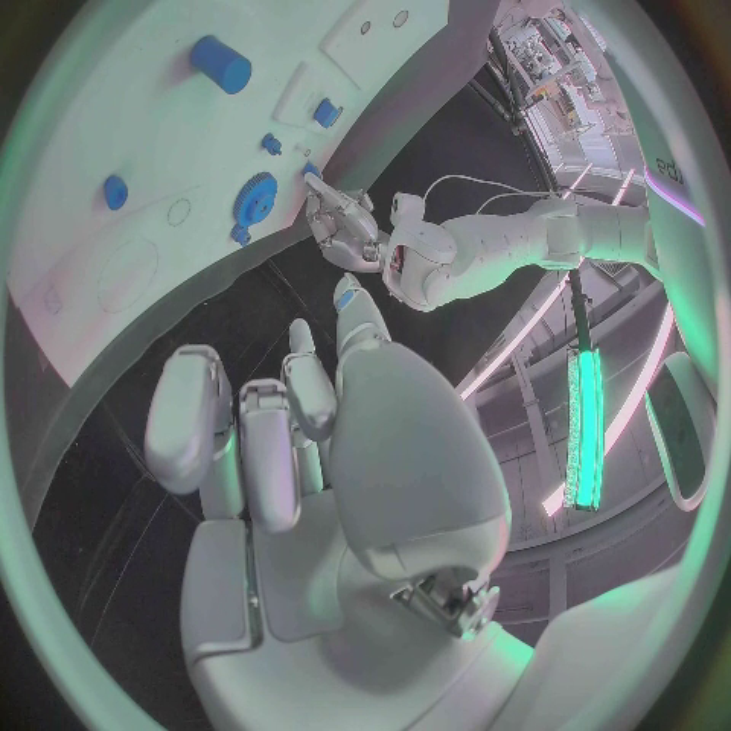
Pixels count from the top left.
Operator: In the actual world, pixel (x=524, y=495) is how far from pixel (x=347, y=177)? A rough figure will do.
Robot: I get 3245 mm.
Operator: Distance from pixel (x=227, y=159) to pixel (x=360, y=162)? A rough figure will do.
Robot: The distance is about 363 mm.
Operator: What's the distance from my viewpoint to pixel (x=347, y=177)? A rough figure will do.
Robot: Somewhere near 404 mm.
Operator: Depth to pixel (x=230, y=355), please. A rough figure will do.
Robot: Close to 679 mm.
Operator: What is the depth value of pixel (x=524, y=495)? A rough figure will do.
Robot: The depth is 1993 mm.
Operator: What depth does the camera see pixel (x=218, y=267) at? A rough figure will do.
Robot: The camera is 240 mm from pixel (x=218, y=267).
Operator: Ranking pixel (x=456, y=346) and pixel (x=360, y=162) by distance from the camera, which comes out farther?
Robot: Probably pixel (x=456, y=346).
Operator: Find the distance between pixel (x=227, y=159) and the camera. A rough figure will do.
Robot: I'd estimate 122 mm.
